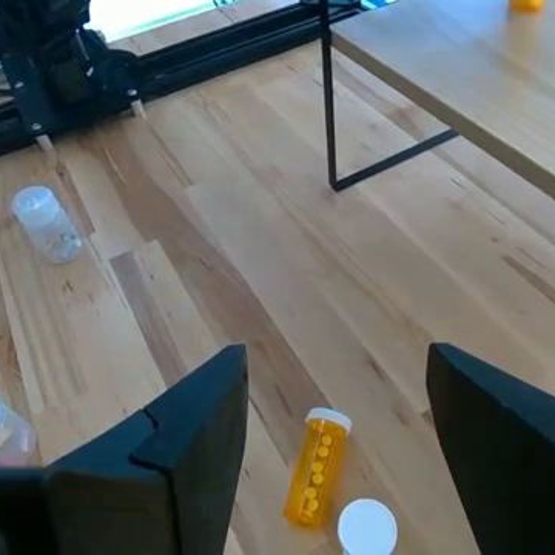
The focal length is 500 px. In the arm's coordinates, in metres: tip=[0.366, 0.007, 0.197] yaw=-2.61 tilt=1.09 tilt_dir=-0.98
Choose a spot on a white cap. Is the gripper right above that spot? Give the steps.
White cap: pixel (369, 526)
Where the gripper would land: (361, 542)
Offset right in the picture ≈ 0.004 m
Offset up in the picture ≈ 0.007 m
Picture right, in the arm's axes = (cos(yaw), sin(yaw)) = (cos(-2.61), sin(-2.61)) = (-0.862, -0.507)
Picture up, in the arm's axes = (-sin(yaw), cos(yaw)) = (0.507, -0.862)
Move = offset right * picture right + offset up * picture up = 0.004 * (-0.862, -0.507) + 0.007 * (0.507, -0.862) = (0.000, -0.008) m
Target = tip + move = (0.366, 0.007) + (0.000, -0.008) = (0.366, -0.001) m
Length of the move = sqrt(0.000^2 + (-0.008)^2) = 0.008 m
Lined up (within 0.02 m)? 0.008 < 0.02, so yes
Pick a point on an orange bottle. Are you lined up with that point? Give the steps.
Orange bottle: pixel (316, 470)
Where the gripper would land: (361, 542)
Offset right in the picture ≈ -0.023 m
Offset up in the picture ≈ 0.050 m
Picture right, in the arm's axes = (cos(yaw), sin(yaw)) = (cos(-2.61), sin(-2.61)) = (-0.862, -0.507)
Picture up, in the arm's axes = (-sin(yaw), cos(yaw)) = (0.507, -0.862)
Move = offset right * picture right + offset up * picture up = -0.023 * (-0.862, -0.507) + 0.050 * (0.507, -0.862) = (0.045, -0.031) m
Target = tip + move = (0.366, 0.007) + (0.045, -0.031) = (0.411, -0.024) m
Length of the move = sqrt(0.045^2 + (-0.031)^2) = 0.055 m
Lined up (within 0.02 m)? 0.055 >= 0.02, so no
